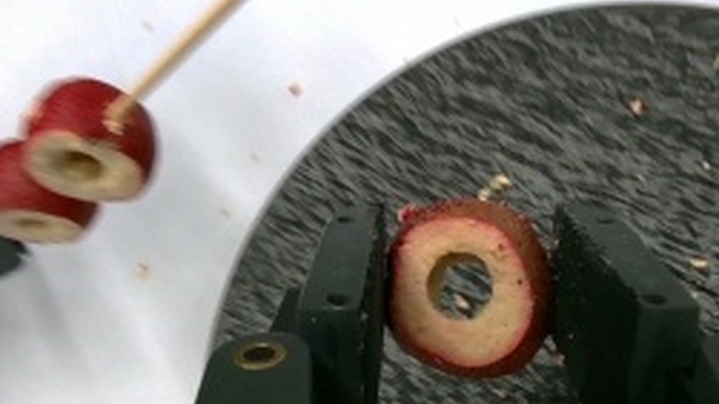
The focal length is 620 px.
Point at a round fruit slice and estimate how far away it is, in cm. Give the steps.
Location: (456, 230)
Edges: (471, 199), (471, 376)
Size in the image = 376 − 199 = 177 px
Real size ≈ 2.5 cm
Depth = focal length × real size ÷ size in the image = 620 × 2.5 ÷ 177 = 8.8 cm
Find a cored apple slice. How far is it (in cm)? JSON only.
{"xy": [90, 159], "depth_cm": 14.2}
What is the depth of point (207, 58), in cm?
27.9
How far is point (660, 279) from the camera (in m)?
0.075
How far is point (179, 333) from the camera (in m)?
0.223
